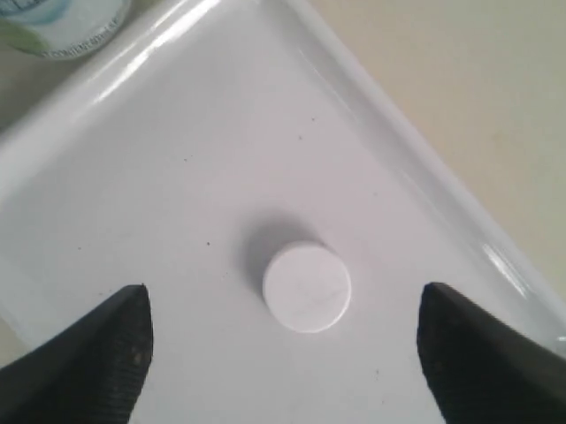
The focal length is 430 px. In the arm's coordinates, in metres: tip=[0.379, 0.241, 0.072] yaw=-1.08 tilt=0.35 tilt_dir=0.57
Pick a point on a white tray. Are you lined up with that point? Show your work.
White tray: pixel (225, 136)
Spot straight below the gripper: (286, 266)
Gap right in the image: about -0.031 m
Gap up in the image: about 0.061 m
Image right, in the arm's axes = (cos(yaw), sin(yaw)) = (cos(-1.08), sin(-1.08)) = (0.471, -0.882)
Image up, in the arm's axes = (-sin(yaw), cos(yaw)) = (0.882, 0.471)
Move = gap right * image right + gap up * image up = -0.031 * (0.471, -0.882) + 0.061 * (0.882, 0.471) = (0.039, 0.056) m
Goal = tip + move = (0.379, 0.241) + (0.039, 0.056) = (0.418, 0.297) m
Distance to move = sqrt(0.039^2 + 0.056^2) = 0.068 m
Lined up (within 0.02 m)? 0.068 >= 0.02, so no
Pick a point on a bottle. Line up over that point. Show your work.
Bottle: pixel (56, 30)
Spot straight below the gripper: (286, 266)
Gap right in the image: about -0.096 m
Gap up in the image: about 0.098 m
Image right, in the arm's axes = (cos(yaw), sin(yaw)) = (cos(-1.08), sin(-1.08)) = (0.471, -0.882)
Image up, in the arm's axes = (-sin(yaw), cos(yaw)) = (0.882, 0.471)
Move = gap right * image right + gap up * image up = -0.096 * (0.471, -0.882) + 0.098 * (0.882, 0.471) = (0.041, 0.131) m
Goal = tip + move = (0.379, 0.241) + (0.041, 0.131) = (0.420, 0.372) m
Distance to move = sqrt(0.041^2 + 0.131^2) = 0.137 m
Lined up before moving (within 0.02 m)? 0.137 >= 0.02, so no
